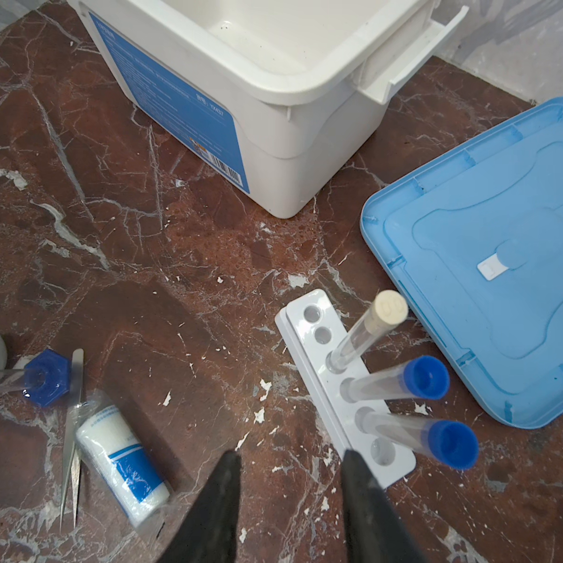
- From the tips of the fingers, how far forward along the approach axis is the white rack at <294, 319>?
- Still 15.5 centimetres.
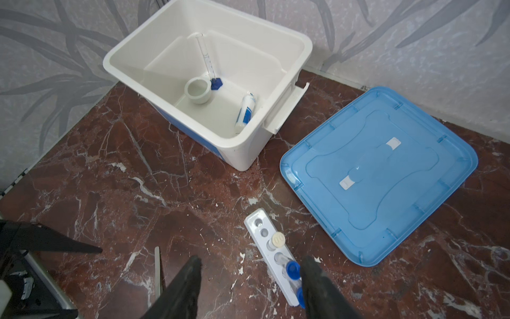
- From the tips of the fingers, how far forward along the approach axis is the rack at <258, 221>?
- Still 18.0 centimetres.
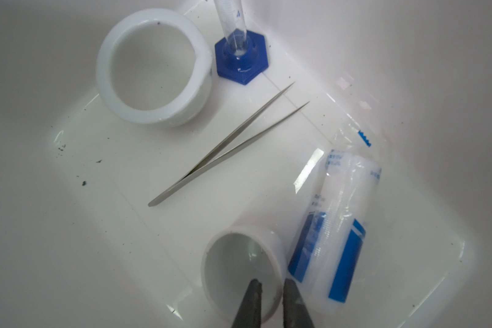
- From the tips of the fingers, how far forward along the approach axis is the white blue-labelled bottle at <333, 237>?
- Still 2.3 centimetres.
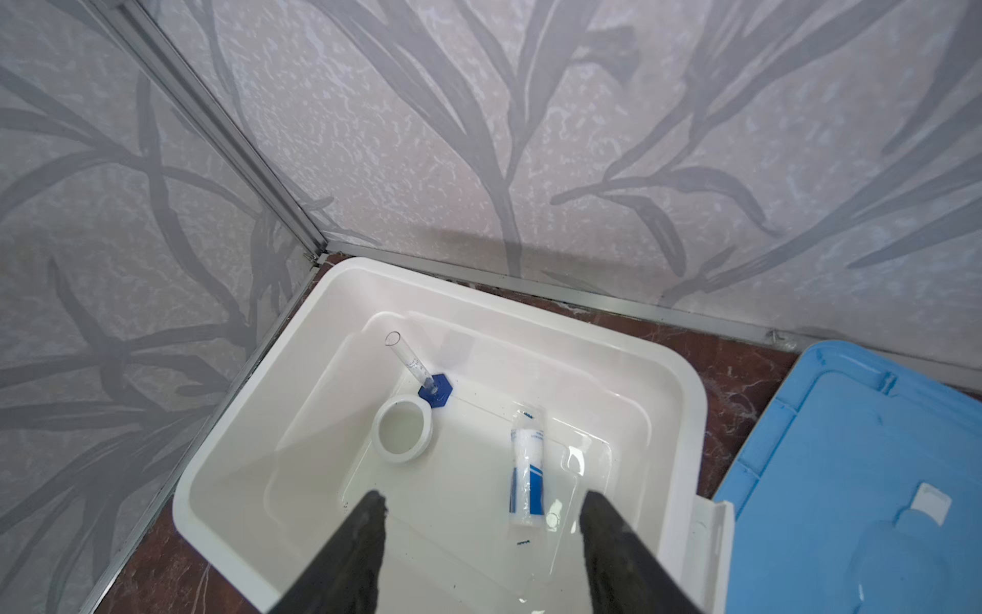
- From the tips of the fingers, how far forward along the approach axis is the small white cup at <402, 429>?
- Still 23.5 centimetres.
